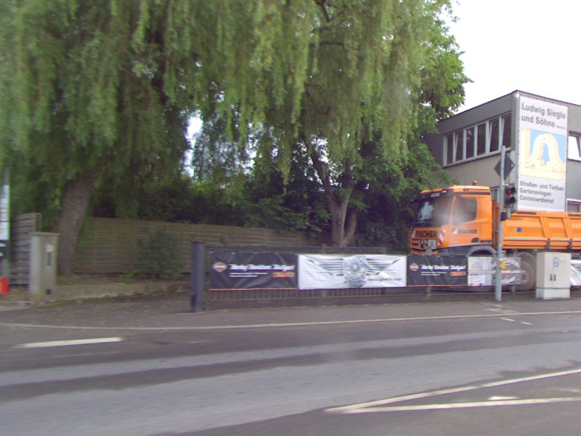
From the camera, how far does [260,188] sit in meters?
23.6

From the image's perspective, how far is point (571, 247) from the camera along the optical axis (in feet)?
54.9

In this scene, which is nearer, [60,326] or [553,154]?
[60,326]

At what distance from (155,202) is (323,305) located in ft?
37.8

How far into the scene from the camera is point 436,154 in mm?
26162

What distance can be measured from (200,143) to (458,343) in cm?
1239

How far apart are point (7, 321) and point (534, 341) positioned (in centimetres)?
974

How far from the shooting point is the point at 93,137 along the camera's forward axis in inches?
569

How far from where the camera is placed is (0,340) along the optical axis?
295 inches

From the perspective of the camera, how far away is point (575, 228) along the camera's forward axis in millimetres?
15974

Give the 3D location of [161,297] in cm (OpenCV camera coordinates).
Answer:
(-354, 214, 1393)

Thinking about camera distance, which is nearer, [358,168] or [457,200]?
[457,200]

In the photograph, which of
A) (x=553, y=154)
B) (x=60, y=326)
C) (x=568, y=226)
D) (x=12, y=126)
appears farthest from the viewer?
(x=553, y=154)

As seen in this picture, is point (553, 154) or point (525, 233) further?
point (553, 154)

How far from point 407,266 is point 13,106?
32.3 feet

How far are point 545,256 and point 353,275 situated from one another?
6.34 m

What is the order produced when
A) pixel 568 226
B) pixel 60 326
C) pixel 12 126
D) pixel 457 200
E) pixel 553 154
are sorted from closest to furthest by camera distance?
pixel 60 326, pixel 12 126, pixel 457 200, pixel 568 226, pixel 553 154

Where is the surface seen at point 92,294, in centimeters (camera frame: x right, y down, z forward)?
(-548, 209, 1430)

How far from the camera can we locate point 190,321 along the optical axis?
9.08m

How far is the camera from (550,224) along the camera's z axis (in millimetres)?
15638

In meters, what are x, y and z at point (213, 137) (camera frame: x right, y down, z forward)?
(-2.59, -2.67, 17.41)

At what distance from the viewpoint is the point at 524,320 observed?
31.9 feet

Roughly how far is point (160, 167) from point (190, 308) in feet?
33.4
